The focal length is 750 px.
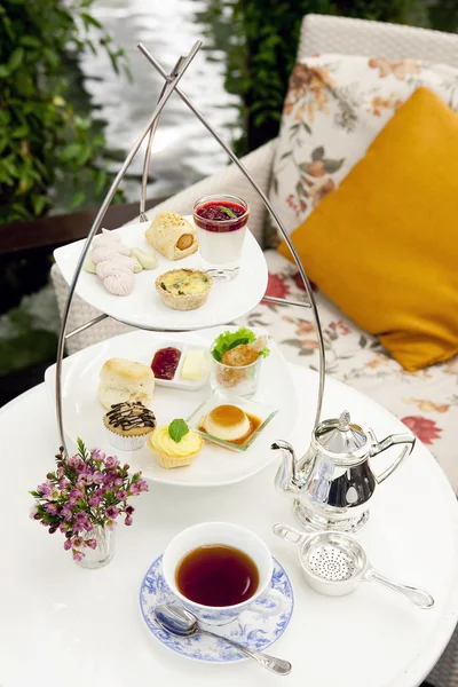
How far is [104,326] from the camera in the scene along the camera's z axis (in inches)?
62.6

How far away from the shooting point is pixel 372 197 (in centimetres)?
174

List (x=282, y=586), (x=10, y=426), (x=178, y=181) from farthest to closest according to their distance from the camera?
(x=178, y=181), (x=10, y=426), (x=282, y=586)

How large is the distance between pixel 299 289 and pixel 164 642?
1.13 metres

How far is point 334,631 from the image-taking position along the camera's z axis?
985 millimetres

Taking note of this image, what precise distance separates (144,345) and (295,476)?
18.5 inches

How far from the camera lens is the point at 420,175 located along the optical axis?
1.68m

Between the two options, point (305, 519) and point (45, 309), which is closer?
point (305, 519)

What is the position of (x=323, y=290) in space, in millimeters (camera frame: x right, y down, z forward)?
(232, -131, 1839)

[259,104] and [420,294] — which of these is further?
[259,104]

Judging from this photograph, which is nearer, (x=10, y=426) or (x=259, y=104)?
(x=10, y=426)

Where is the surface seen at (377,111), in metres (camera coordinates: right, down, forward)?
(0.36, -0.57, 1.83)

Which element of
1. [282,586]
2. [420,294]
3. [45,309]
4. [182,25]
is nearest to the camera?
[282,586]

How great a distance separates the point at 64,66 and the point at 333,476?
3438mm

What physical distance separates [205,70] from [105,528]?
146 inches

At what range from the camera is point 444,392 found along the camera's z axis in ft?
5.30

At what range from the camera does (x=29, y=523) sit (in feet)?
3.73

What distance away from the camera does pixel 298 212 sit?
1964 millimetres

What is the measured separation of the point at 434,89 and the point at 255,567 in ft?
4.18

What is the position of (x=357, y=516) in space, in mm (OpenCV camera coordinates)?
(193, 260, 1122)

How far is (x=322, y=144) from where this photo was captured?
1907 millimetres

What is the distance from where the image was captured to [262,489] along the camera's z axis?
3.99 ft

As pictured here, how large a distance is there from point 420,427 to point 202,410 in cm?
51
